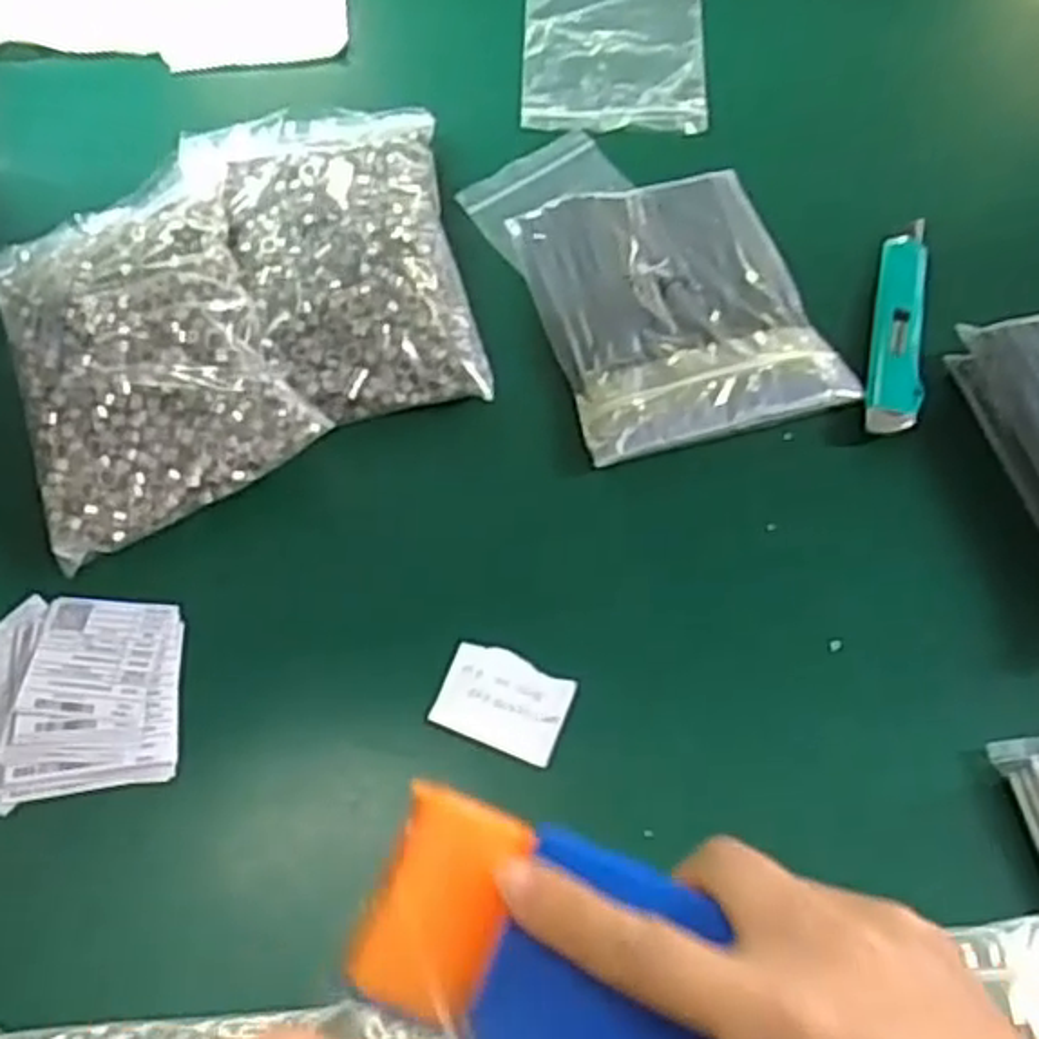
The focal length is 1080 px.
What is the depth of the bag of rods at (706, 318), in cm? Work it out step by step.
Edges: (639, 188), (727, 435)
Real size across the view ≈ 15.0 cm
Apparent size = √((727 - 639)² + (435 - 188)²) = 262 px
Depth = focal length · real size / apparent size = 1080 · 15.0 / 262 = 61.8 cm
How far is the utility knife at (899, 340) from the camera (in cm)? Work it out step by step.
Edges: (897, 234), (891, 435)
Real size across the view ≈ 11.4 cm
Apparent size = √((897 - 891)² + (435 - 234)²) = 201 px
Depth = focal length · real size / apparent size = 1080 · 11.4 / 201 = 61.3 cm
